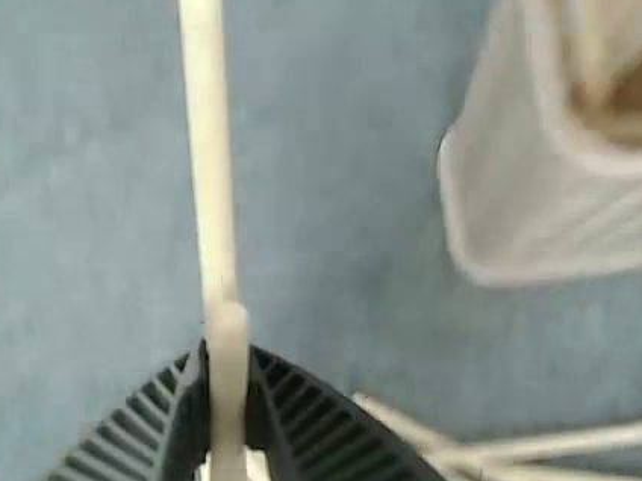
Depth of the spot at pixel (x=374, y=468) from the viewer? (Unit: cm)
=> About 9.5 cm.
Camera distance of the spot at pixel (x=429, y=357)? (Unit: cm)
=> The depth is 30.3 cm.
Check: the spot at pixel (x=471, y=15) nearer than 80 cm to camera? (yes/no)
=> yes
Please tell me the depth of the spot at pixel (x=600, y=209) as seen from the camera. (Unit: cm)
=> 19.2 cm, roughly.
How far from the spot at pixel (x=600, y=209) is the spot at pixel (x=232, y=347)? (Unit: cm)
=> About 12.0 cm, straight-line.
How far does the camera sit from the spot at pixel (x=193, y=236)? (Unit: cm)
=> The spot at pixel (x=193, y=236) sits about 32.3 cm away.
